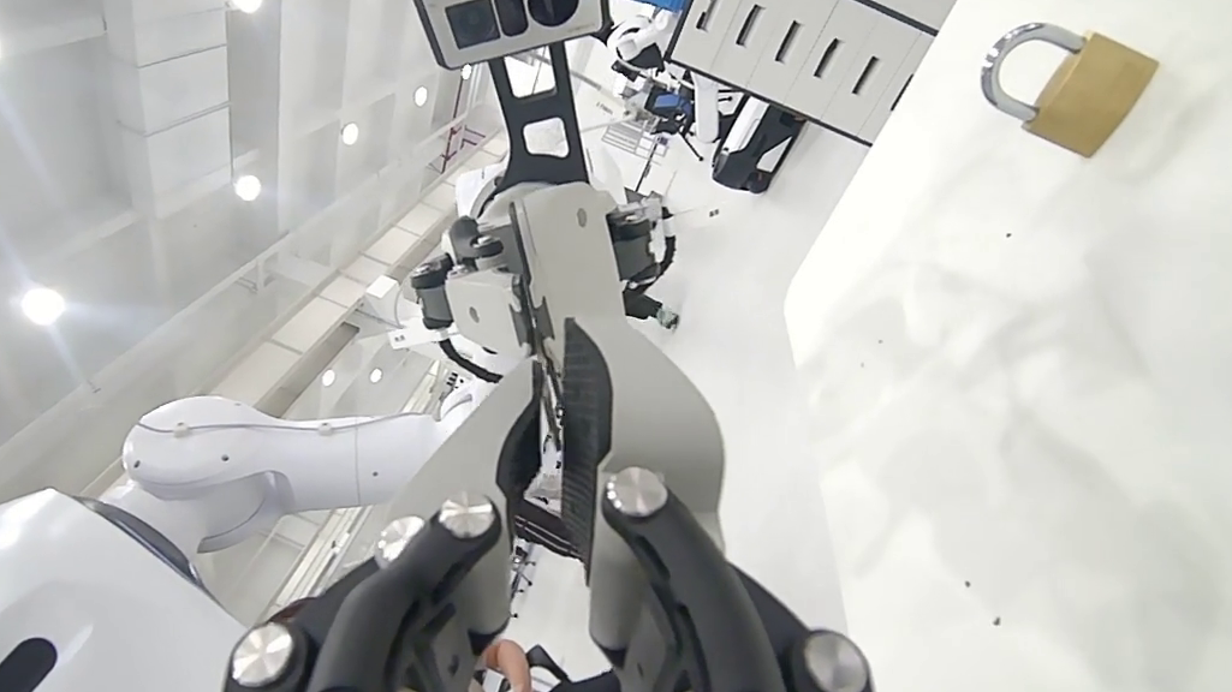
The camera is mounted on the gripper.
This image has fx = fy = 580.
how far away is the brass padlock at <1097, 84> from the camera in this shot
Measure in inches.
Roughly 9.0 inches.
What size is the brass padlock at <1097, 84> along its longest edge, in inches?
It's about 2.5 inches long.
